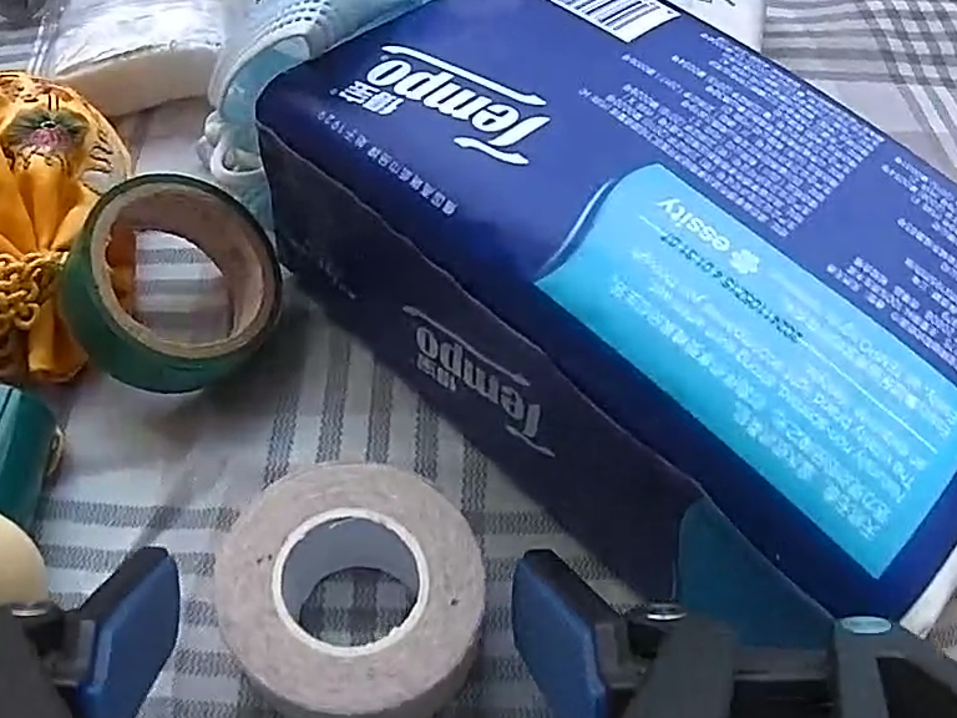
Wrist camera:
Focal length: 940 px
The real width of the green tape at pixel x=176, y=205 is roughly 48 mm.
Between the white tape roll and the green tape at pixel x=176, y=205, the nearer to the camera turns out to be the white tape roll.
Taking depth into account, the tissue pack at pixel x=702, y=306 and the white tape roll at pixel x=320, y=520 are 72 mm apart.
